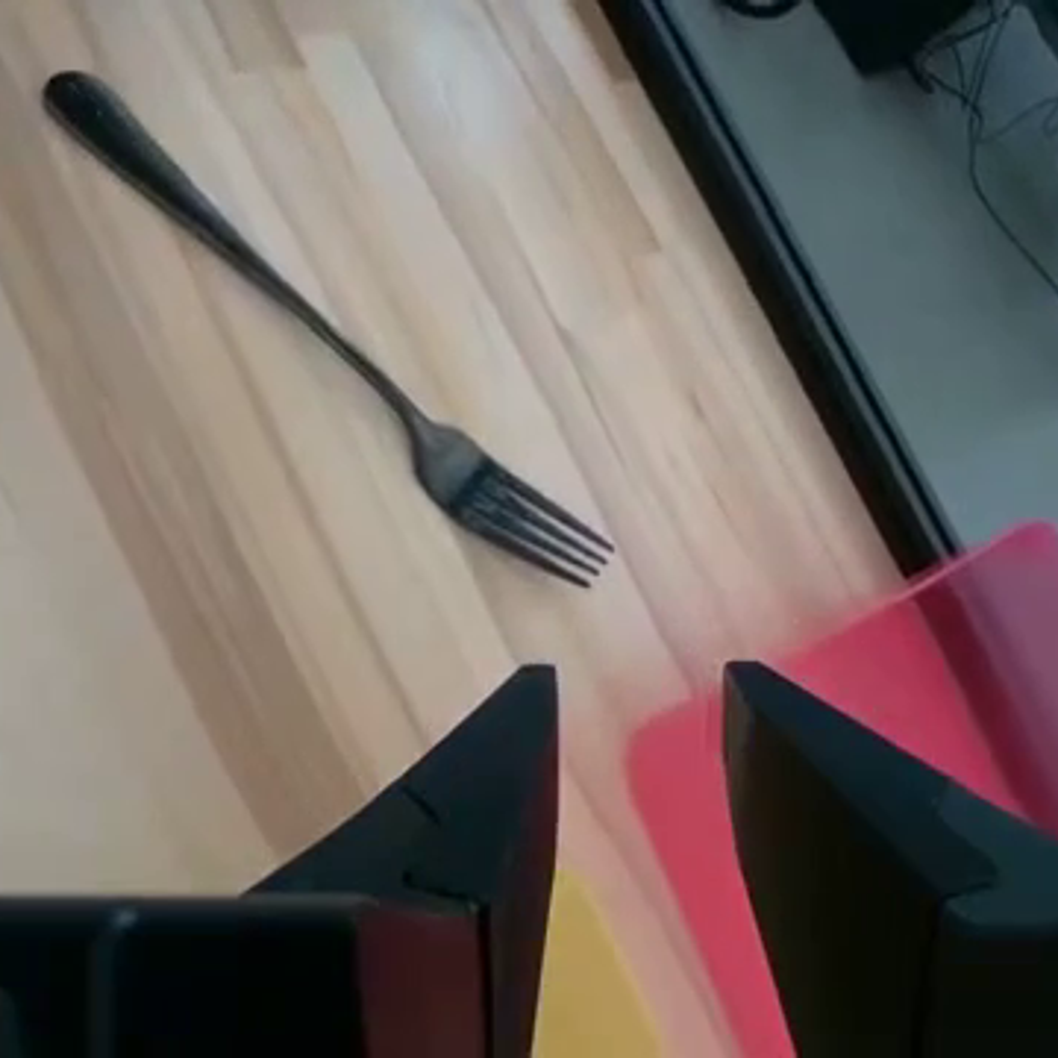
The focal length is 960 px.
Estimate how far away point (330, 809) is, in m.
0.242
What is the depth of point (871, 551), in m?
0.391
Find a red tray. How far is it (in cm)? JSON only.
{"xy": [1009, 706], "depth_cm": 37.7}
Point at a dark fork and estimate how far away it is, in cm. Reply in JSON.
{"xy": [333, 333], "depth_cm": 28.5}
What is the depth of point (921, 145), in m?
2.285
